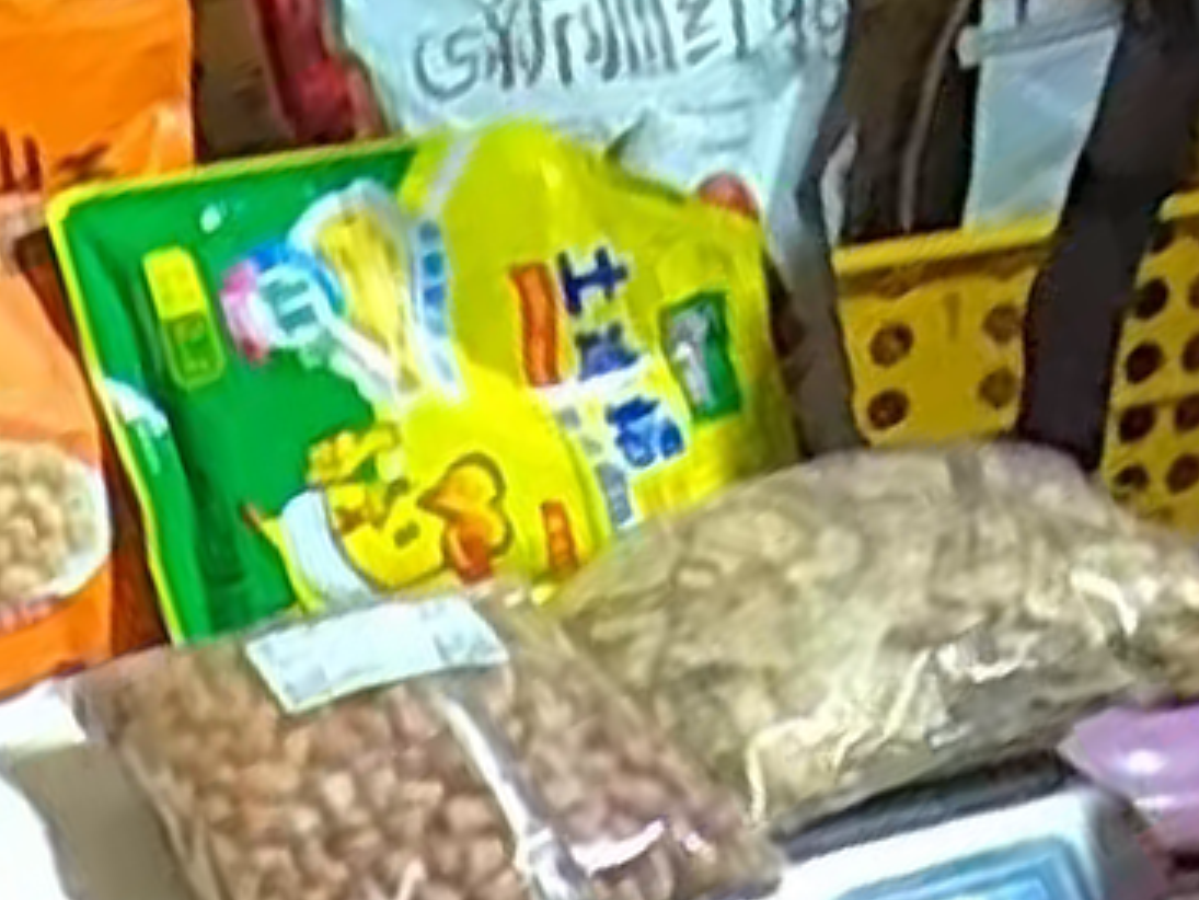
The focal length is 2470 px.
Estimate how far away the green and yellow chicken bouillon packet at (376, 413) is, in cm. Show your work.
Opposite edges: (99, 409), (769, 297)
Real size ≈ 20.0 cm
Size in pixels = sqrt((769 - 99)^2 + (409 - 297)^2) = 679 px
Depth = focal length * real size / size in pixels = 2470 * 20.0 / 679 = 72.8 cm
